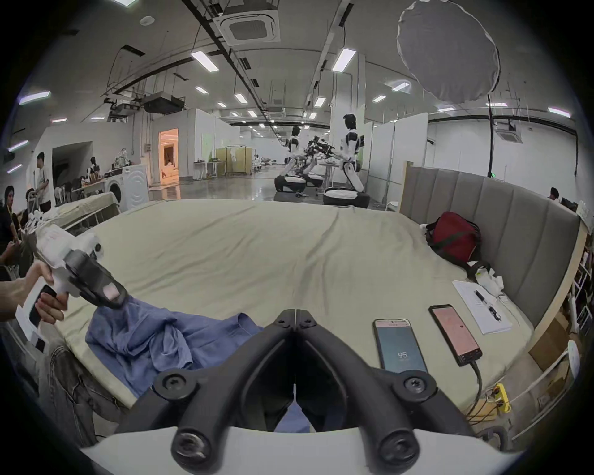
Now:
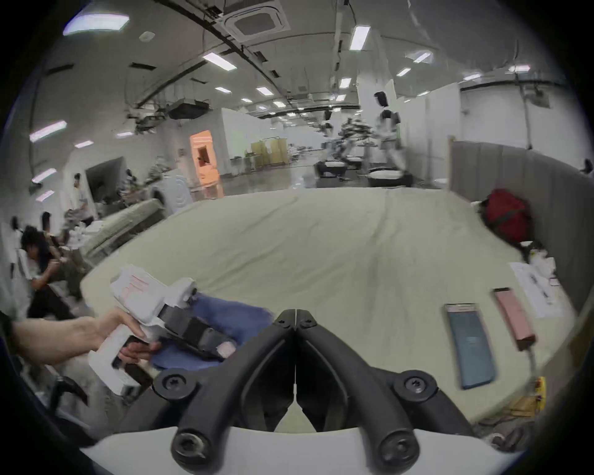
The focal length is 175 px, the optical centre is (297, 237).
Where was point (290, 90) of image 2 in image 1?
[266, 102]
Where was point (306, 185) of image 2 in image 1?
[263, 197]
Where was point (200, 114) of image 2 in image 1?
[173, 111]
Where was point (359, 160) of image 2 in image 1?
[319, 179]
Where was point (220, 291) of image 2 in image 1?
[156, 292]
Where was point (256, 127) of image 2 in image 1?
[226, 133]
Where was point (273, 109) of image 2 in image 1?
[245, 118]
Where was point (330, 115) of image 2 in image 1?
[299, 131]
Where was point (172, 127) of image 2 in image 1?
[144, 120]
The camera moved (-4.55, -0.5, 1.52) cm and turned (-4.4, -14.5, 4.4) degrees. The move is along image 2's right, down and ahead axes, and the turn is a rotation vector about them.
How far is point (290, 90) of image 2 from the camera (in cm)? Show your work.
Match in image 1: (266, 102)
Lens distortion: too large to triangulate
Depth: about 608.8 cm
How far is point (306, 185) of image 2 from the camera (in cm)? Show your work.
Match in image 1: (263, 197)
Lens distortion: small
Corrected for the turn = (263, 197) rotated by (4.4, 14.5, -4.4) degrees = (304, 184)
Disparity in x = 304 - 306 = -2 px, too small to triangulate
Depth: about 362.5 cm
